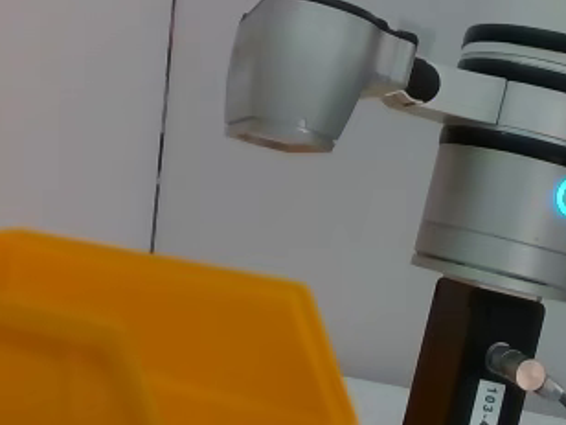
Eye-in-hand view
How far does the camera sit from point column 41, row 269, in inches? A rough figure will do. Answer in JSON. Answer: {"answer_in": 23}
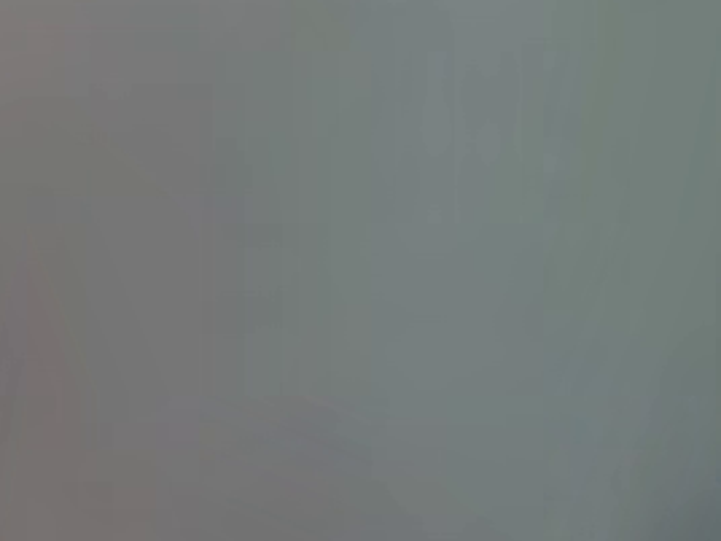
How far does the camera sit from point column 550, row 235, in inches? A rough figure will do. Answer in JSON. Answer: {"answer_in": 7}
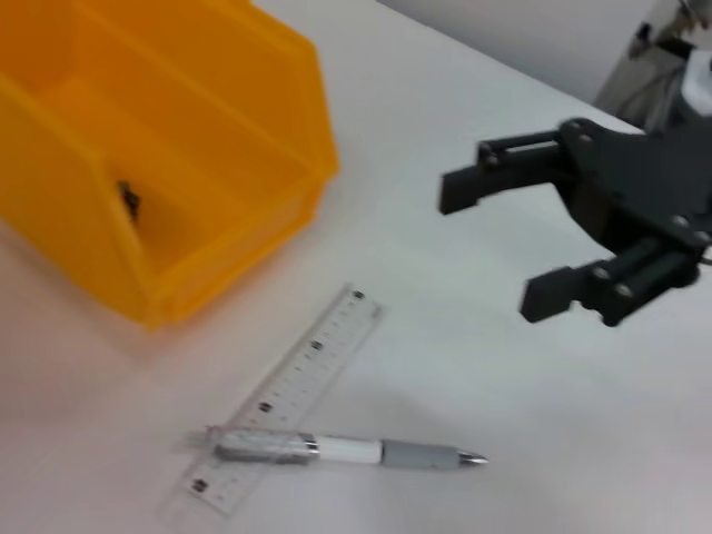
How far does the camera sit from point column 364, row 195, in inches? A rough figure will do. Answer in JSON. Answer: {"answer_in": 18}
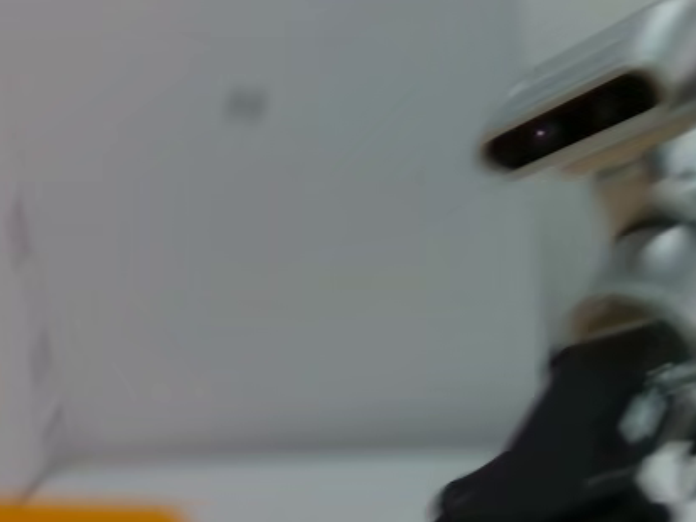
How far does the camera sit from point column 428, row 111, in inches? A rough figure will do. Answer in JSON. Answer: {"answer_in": 29}
